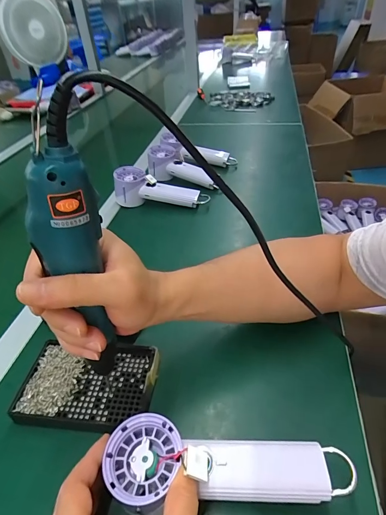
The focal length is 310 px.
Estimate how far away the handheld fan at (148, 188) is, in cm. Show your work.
Endpoints: (115, 195), (209, 196)
Physical size ≈ 19.2 cm
Apparent size = sqrt((209 - 115)^2 + (196 - 195)^2) = 94 px
Depth = focal length * physical size / apparent size = 310 * 19.2 / 94 = 63.3 cm
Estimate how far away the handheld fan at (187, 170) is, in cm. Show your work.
Endpoints: (148, 171), (214, 183)
Physical size ≈ 15.1 cm
Apparent size = sqrt((214 - 148)^2 + (183 - 171)^2) = 67 px
Depth = focal length * physical size / apparent size = 310 * 15.1 / 67 = 69.9 cm
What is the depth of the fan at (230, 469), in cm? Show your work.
Endpoints: (102, 465), (354, 465)
Physical size ≈ 19.8 cm
Apparent size = 354 - 102 = 252 px
Depth = focal length * physical size / apparent size = 310 * 19.8 / 252 = 24.4 cm
